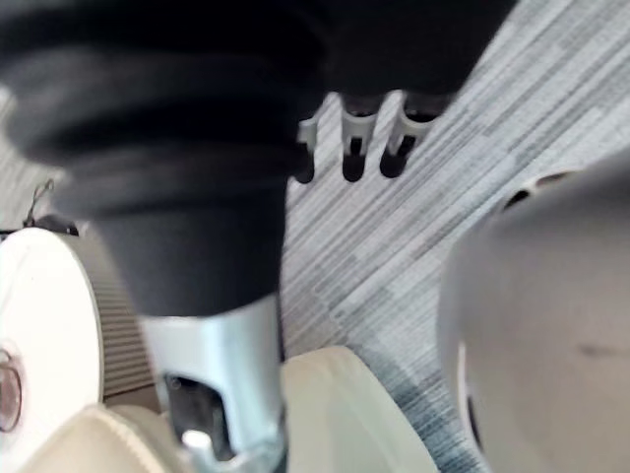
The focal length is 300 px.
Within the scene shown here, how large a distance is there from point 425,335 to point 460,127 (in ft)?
1.238

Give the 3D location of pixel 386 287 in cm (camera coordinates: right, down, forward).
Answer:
(14.8, 7.5, 55.2)

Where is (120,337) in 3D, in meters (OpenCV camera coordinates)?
(-0.345, 0.168, 0.546)

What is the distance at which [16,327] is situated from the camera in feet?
2.094

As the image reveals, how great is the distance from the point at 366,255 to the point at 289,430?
381mm

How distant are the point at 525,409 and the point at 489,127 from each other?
531 millimetres

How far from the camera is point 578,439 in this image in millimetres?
97

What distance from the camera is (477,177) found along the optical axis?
51.0cm

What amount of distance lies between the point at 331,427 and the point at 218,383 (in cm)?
29.0

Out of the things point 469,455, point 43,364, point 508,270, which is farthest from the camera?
point 43,364

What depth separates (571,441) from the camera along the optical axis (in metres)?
0.099

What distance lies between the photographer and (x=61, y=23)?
0.033 m

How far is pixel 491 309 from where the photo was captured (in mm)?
148

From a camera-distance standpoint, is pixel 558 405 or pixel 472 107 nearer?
pixel 558 405

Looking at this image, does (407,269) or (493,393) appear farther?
(407,269)

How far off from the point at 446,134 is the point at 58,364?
83.4cm

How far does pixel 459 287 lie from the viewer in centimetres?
19.4

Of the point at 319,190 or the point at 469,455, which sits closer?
the point at 469,455

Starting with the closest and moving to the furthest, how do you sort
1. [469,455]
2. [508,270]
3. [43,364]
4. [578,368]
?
[578,368] → [508,270] → [469,455] → [43,364]

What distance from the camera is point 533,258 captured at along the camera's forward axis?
0.127 metres

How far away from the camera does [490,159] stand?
506 millimetres

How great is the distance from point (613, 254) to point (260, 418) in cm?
12.2

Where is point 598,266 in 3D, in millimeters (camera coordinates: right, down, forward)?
(100, 7, 100)
